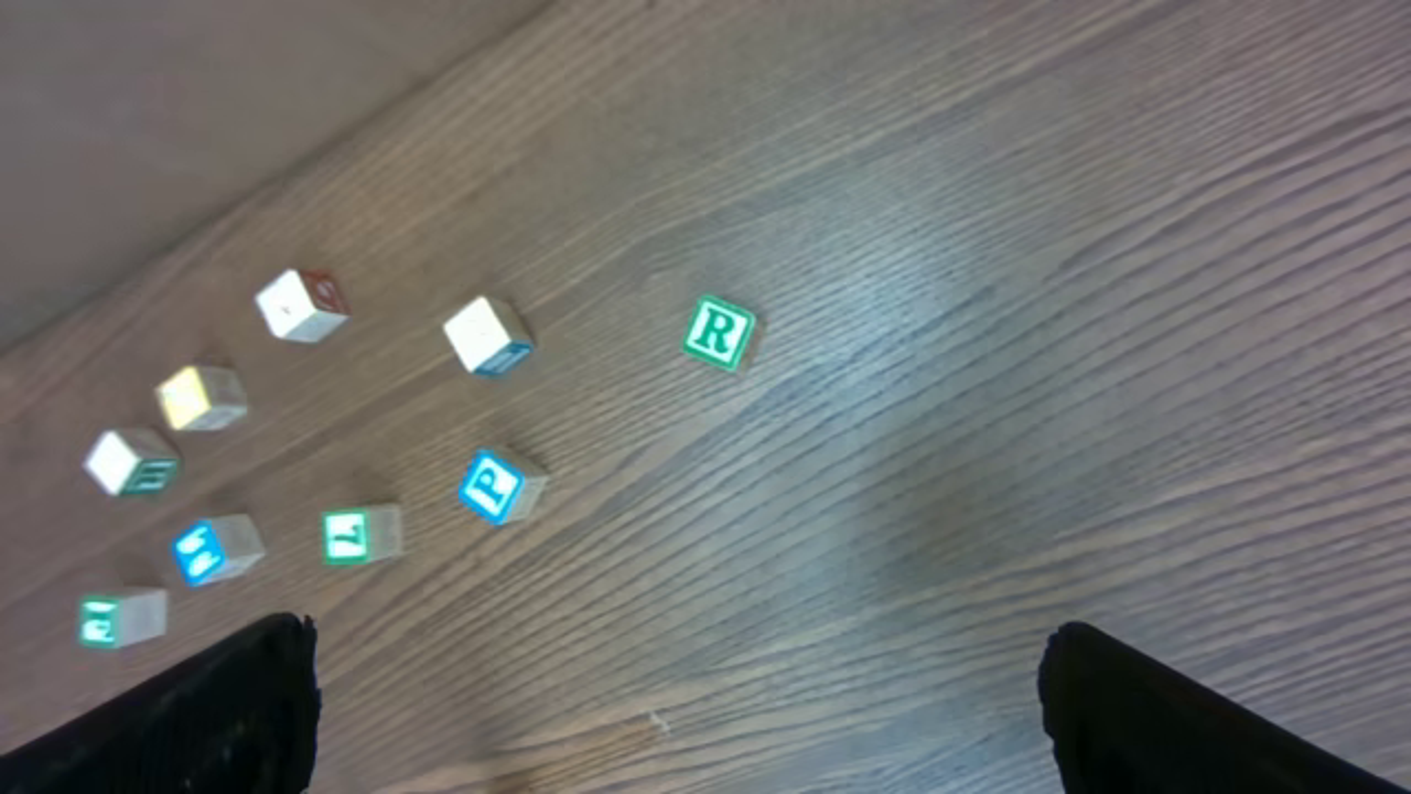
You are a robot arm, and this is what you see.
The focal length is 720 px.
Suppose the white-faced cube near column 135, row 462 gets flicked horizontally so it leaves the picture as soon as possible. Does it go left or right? left
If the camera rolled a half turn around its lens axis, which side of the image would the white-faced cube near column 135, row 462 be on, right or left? right
